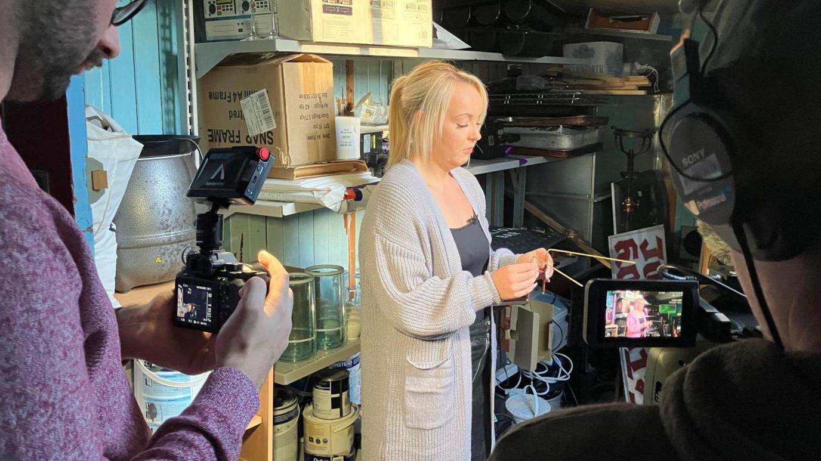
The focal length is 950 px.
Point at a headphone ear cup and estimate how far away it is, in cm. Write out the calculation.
Location: (701, 163)
Edge pixels: (685, 103), (718, 223)
Span in pixels = √((718 − 685)² + (223 − 103)²) = 124 px
Actual span ≈ 8.7 cm
Depth = focal length × actual span / span in pixels = 950 × 8.7 / 124 = 66.7 cm
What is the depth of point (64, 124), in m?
1.07
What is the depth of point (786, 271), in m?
0.65
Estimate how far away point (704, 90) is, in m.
0.66
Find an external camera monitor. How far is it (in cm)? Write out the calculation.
Location: (640, 312)
Edge pixels: (585, 312), (696, 313)
Span in pixels = √((696 − 585)² + (313 − 312)²) = 111 px
Actual span ≈ 10.3 cm
Depth = focal length × actual span / span in pixels = 950 × 10.3 / 111 = 88.2 cm
